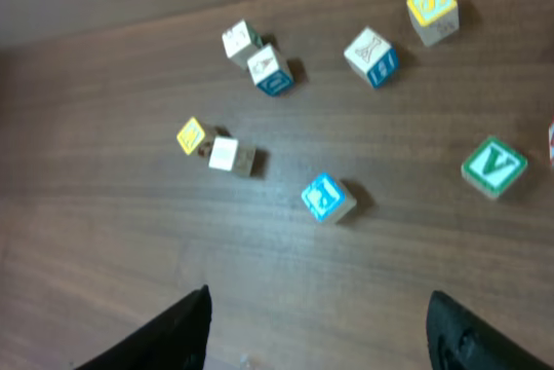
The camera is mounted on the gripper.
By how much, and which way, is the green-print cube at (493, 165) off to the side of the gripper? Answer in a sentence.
Taken left-right from the claw, the green-print cube at (493, 165) is located 11.4 cm right.
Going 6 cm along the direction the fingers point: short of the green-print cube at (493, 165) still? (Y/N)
Y
